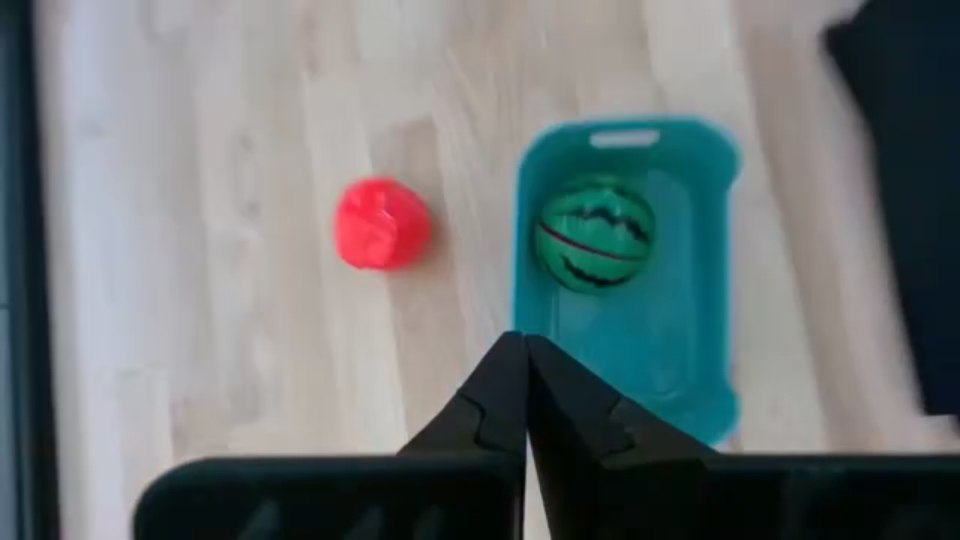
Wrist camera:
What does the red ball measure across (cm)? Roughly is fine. ~5 centimeters
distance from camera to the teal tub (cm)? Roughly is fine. ~26 centimeters
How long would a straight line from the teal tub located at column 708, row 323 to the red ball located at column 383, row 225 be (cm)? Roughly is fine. ~18 centimeters
